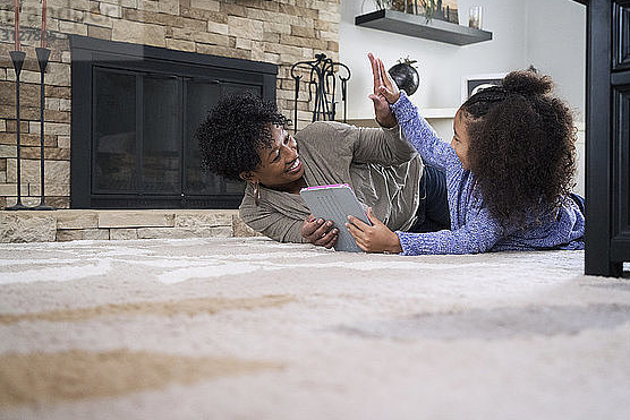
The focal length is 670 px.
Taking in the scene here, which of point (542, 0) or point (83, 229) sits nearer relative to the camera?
point (83, 229)

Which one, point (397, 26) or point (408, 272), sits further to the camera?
point (397, 26)

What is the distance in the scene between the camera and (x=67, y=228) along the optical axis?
270 cm

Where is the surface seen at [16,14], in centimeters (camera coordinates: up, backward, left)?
(86, -293, 131)

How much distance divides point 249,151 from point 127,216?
3.05 ft

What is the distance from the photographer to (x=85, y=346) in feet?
2.27

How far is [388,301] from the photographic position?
97 cm

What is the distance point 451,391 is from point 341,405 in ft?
0.34

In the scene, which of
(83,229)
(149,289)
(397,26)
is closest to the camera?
(149,289)

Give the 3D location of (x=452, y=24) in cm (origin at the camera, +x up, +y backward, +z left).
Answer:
(122, -439, -90)

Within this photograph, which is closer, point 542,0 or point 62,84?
point 62,84

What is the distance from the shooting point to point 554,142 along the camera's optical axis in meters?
1.68

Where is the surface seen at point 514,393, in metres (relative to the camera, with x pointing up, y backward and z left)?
(-0.15, -0.57, -0.17)

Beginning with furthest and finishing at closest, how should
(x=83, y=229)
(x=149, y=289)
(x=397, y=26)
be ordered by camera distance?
1. (x=397, y=26)
2. (x=83, y=229)
3. (x=149, y=289)

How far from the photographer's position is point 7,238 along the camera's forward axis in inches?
101

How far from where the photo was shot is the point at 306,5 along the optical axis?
3835 mm

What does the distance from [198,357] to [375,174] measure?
170 centimetres

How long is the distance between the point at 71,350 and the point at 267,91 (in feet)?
10.1

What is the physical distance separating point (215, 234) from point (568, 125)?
1.74 metres

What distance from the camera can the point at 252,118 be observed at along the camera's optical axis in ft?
7.40

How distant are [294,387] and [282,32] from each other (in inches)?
134

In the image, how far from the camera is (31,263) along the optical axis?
5.11 feet

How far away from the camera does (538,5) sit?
4910mm
